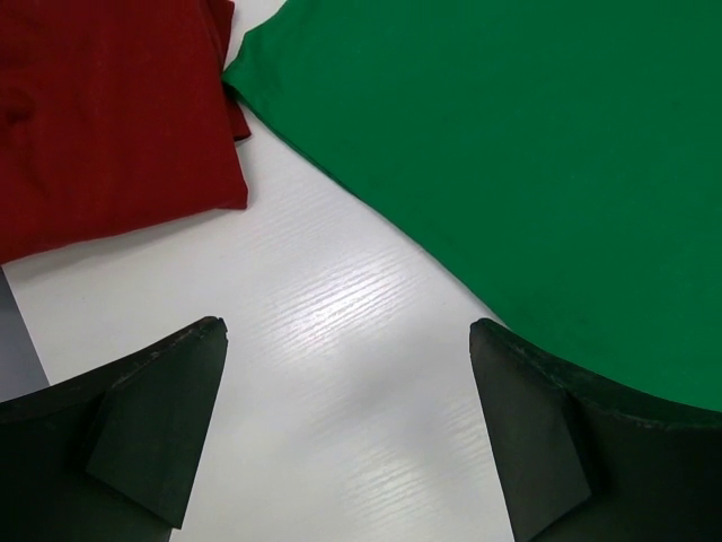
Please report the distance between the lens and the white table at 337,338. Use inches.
Somewhere near 12.2 in.
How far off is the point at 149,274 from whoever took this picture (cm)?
Looks like 32.5 cm.
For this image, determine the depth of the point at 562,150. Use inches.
The depth is 12.1 in.
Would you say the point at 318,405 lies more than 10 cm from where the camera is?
Yes
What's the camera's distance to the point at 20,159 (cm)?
I'd estimate 27.5 cm.
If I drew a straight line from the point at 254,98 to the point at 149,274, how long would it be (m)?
My estimate is 0.150 m.
